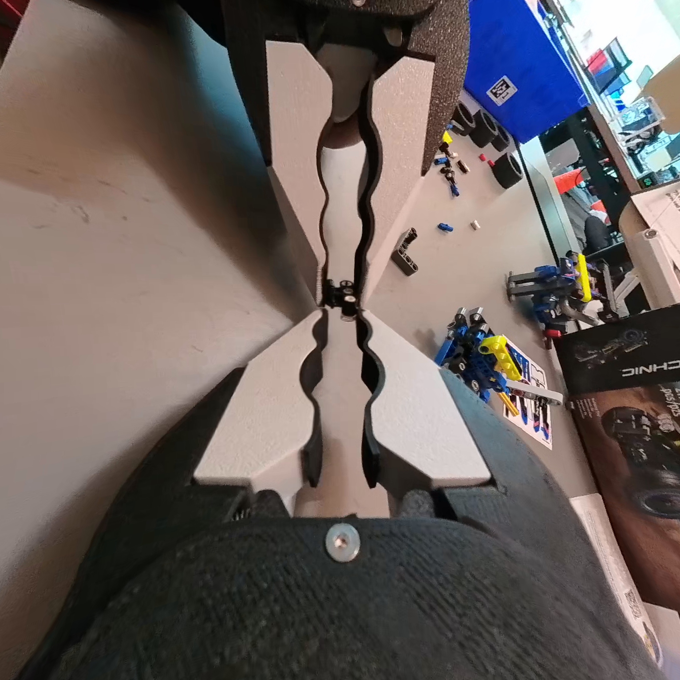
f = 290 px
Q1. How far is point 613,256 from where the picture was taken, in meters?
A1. 0.718

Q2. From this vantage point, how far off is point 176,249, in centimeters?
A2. 13.3

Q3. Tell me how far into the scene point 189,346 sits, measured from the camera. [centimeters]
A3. 12.4

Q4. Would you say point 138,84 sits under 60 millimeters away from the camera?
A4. No

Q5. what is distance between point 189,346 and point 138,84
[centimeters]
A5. 13.7

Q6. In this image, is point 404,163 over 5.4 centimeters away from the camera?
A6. Yes

